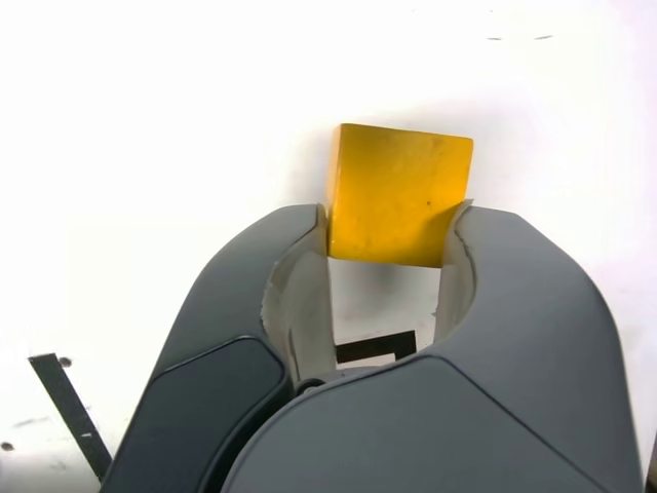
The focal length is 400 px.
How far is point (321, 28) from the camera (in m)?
0.229
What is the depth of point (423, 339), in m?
0.318
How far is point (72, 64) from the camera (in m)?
0.225
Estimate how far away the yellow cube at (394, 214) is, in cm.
11.7
